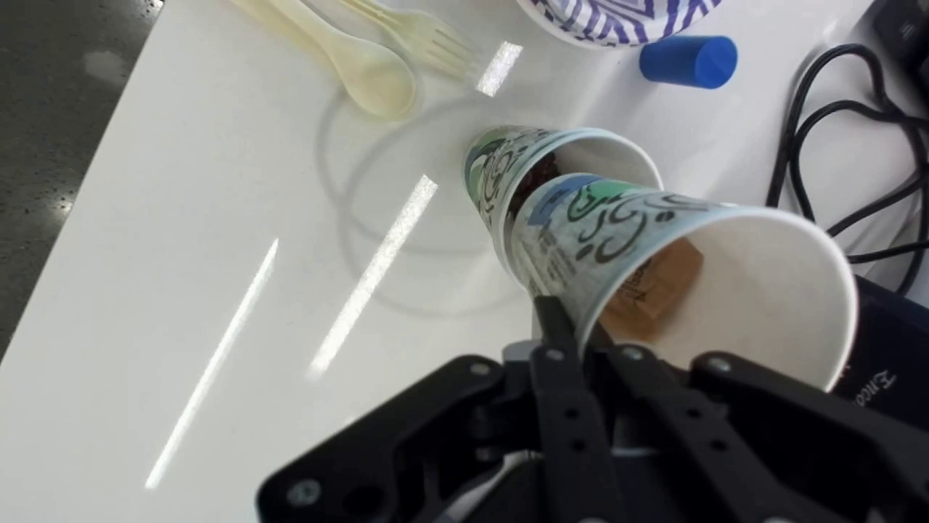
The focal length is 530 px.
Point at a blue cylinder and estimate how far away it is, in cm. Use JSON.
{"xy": [690, 61], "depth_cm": 31.3}
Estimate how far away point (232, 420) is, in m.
0.386
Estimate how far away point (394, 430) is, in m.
0.099
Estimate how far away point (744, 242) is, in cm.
17.5
